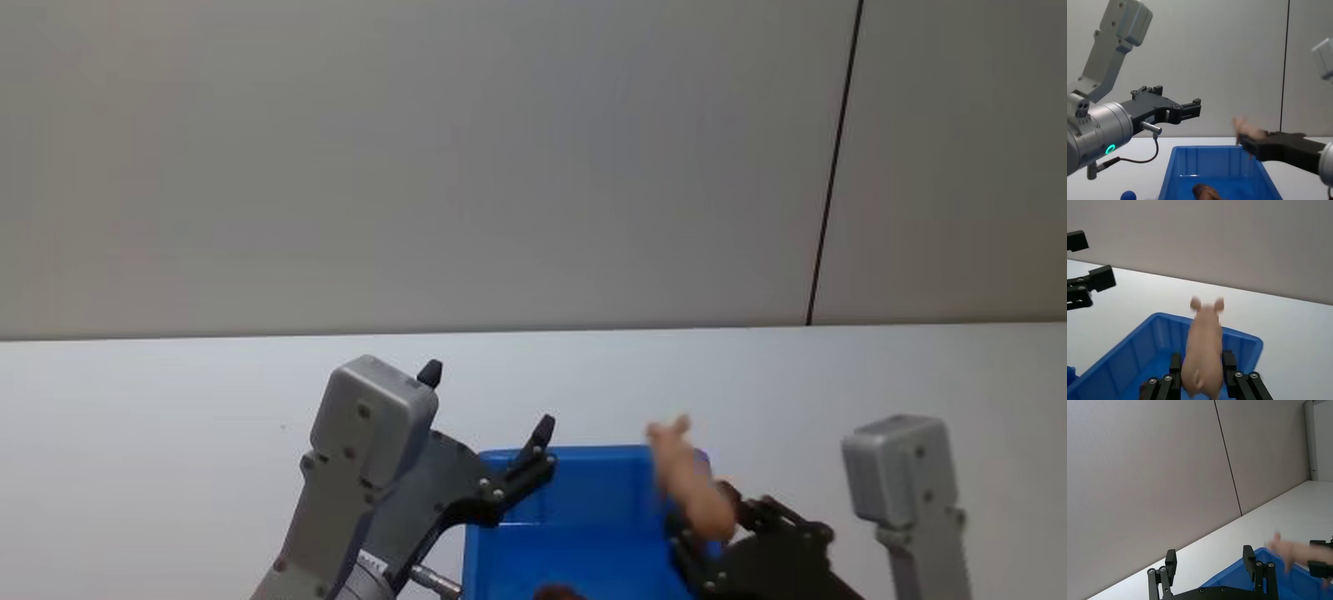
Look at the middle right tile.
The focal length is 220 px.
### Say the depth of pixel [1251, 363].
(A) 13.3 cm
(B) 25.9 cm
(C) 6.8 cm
B

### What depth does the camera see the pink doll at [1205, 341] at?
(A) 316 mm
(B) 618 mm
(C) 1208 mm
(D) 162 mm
D

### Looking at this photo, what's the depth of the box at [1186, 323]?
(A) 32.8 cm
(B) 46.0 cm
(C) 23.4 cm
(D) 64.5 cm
A

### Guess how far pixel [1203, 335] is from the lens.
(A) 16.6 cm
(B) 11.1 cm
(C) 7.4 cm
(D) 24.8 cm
A

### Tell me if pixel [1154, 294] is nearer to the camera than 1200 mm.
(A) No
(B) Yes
B

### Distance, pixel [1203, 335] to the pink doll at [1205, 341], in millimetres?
6 mm

